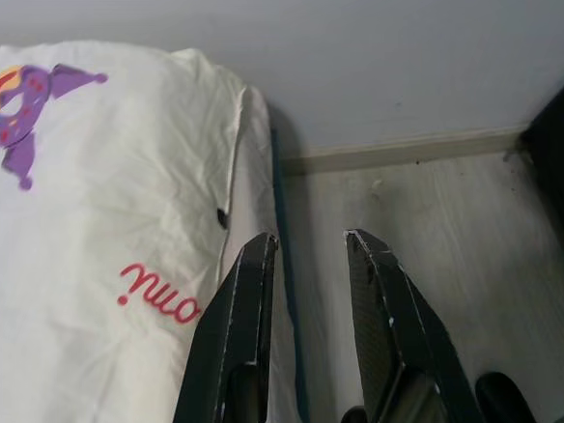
**Is the spot at pixel 315,52 less than 100 cm out from the lens? True or false?**
True

**Which one is deeper in the image, the spot at pixel 225,198 or the spot at pixel 10,404?**
The spot at pixel 225,198

**How far into the scene is the spot at pixel 144,391, counting from the camera in centimetres?**
28.3 cm

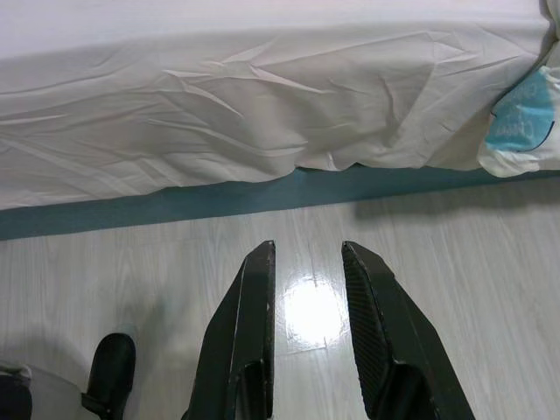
**Is the spot at pixel 100,127 less than 90 cm out from the lens? True or false?**
True

**Which one is deeper in the image, the spot at pixel 15,31 or the spot at pixel 437,355?**
The spot at pixel 15,31

**How far into the scene is the spot at pixel 395,348, counting from the camera in centimetres?**
6.8 cm

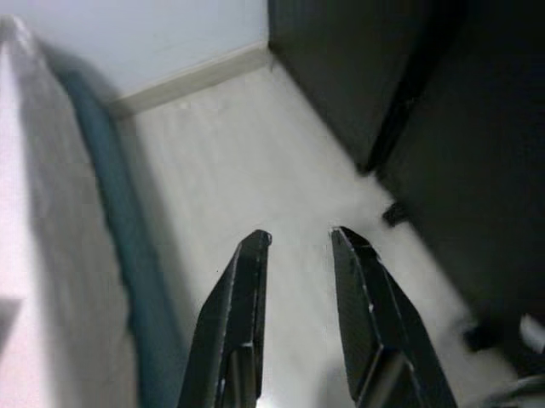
**Is the spot at pixel 134,145 less than 40 cm out from the lens? True or false?**
False

**Which one is deeper in the image, the spot at pixel 449,321 or the spot at pixel 121,309?**
The spot at pixel 449,321

**How far into the scene is the spot at pixel 36,32, counting from the camera in centimetres?**
71.2 cm

